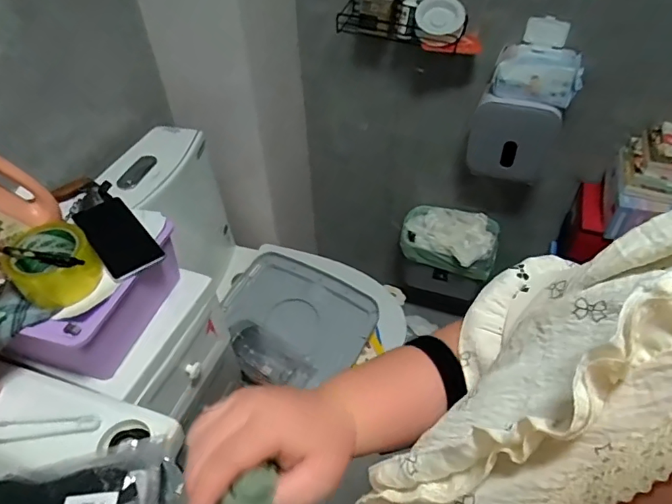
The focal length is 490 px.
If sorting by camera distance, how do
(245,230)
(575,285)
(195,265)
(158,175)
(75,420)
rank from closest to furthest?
(575,285)
(75,420)
(158,175)
(195,265)
(245,230)

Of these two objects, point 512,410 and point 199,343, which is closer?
point 512,410

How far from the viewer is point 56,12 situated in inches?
37.21

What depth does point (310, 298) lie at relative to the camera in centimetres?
112.5

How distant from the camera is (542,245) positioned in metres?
1.530

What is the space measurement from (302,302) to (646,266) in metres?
0.902

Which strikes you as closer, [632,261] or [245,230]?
[632,261]

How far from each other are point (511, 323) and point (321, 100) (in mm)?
1113

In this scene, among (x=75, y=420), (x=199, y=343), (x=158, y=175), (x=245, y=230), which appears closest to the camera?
(x=75, y=420)

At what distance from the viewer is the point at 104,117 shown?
1.099 m

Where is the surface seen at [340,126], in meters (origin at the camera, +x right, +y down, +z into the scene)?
(0.015, -0.374, 1.446)

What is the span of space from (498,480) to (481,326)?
155 millimetres

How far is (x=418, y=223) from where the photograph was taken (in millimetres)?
1515

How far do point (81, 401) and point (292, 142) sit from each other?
942 millimetres

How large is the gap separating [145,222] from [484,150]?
2.658ft

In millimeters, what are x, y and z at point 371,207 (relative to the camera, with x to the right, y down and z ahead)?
(118, -148, 1601)

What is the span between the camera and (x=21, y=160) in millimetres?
899

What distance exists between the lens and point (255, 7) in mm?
1089

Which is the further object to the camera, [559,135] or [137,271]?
[559,135]

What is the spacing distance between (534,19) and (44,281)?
1104mm

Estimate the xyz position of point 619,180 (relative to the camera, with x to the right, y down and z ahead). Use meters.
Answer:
(0.667, -0.167, 1.121)

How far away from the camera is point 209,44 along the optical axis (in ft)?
3.750

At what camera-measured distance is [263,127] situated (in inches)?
53.75
